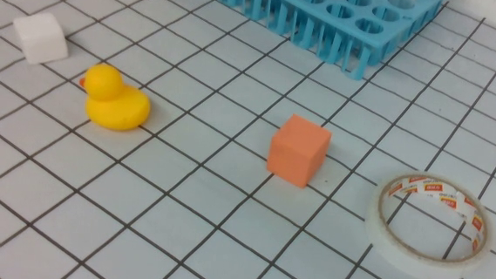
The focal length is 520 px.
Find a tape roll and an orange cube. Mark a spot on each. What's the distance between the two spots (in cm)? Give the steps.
Tape roll: at (424, 267), depth ≈ 37.9 cm
Orange cube: at (301, 142), depth ≈ 40.2 cm
Gap across the image ≈ 12.7 cm
Depth gap = 40.2 − 37.9 = 2.3 cm
Total distance = √(gap across the image² + depth gap²) = √(12.7² + 2.3²) = 12.9 cm
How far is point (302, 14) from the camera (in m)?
0.528
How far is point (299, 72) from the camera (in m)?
0.519
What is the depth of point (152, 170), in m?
0.413
